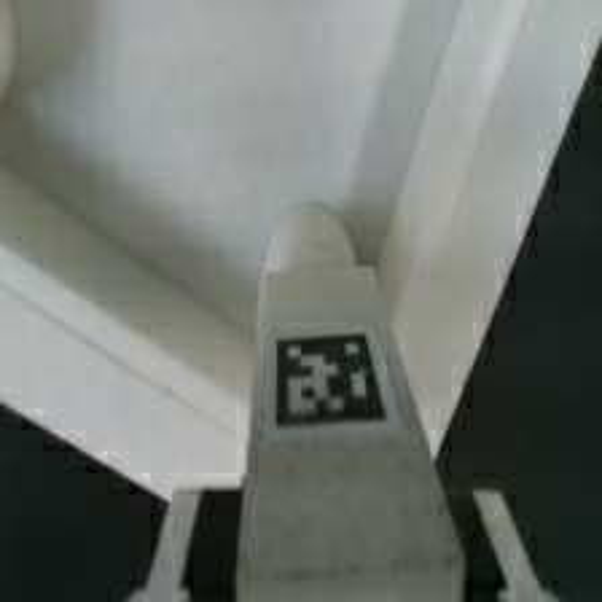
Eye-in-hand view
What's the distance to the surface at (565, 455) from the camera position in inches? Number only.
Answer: 7.0
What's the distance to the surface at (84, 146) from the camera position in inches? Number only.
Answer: 5.2
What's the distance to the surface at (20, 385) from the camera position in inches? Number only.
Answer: 4.7
